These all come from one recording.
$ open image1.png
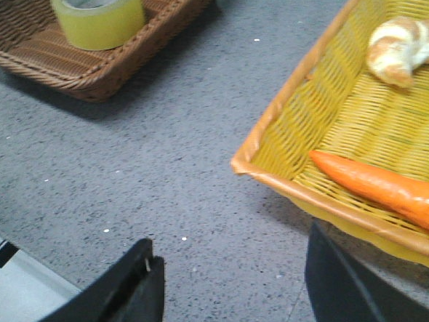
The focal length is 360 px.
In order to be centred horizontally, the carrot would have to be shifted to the left.
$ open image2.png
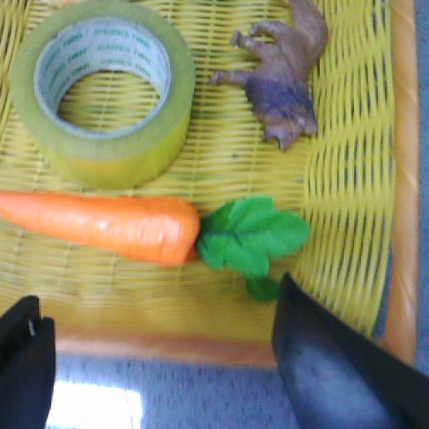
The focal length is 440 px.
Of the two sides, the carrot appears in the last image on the left.
